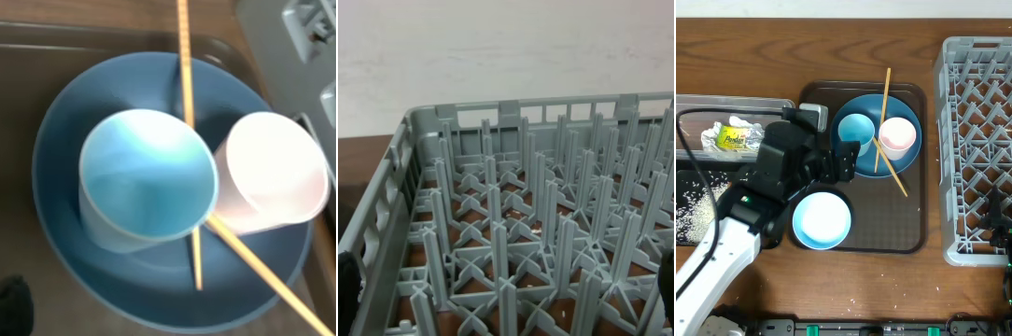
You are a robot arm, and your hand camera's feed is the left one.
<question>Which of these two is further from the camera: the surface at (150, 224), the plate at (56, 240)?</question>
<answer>The surface at (150, 224)</answer>
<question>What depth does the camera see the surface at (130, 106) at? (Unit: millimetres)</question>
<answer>About 309mm</answer>
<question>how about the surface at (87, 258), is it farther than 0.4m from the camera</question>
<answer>Nope</answer>
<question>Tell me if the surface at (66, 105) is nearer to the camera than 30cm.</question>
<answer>Yep</answer>
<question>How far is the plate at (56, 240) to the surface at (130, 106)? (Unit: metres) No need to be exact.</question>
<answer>About 0.13m</answer>
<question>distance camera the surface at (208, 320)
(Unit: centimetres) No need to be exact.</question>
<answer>About 23cm</answer>
